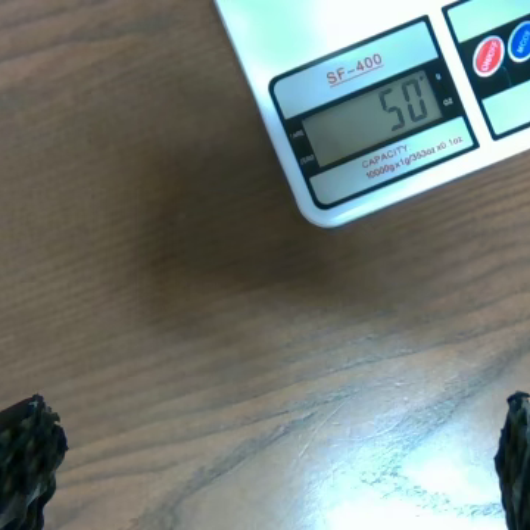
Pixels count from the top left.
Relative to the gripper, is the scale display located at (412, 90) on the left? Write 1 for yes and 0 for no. 0
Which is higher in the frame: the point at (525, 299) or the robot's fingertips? the point at (525, 299)
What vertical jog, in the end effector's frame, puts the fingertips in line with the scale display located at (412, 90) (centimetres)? 5.2 cm up
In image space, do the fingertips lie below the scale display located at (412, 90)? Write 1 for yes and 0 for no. 1
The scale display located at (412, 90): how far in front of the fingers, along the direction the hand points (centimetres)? 12.4 cm
